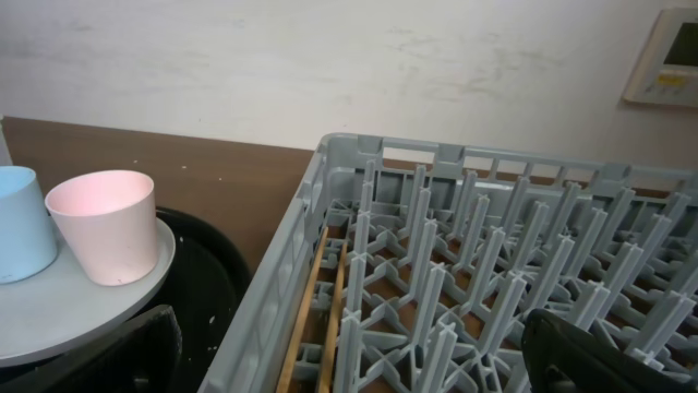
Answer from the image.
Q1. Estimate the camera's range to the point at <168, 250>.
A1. 34.3 centimeters

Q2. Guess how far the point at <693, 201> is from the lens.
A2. 39.7 centimeters

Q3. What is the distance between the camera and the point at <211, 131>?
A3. 64.1 centimeters

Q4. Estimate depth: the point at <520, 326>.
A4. 28.6 centimeters

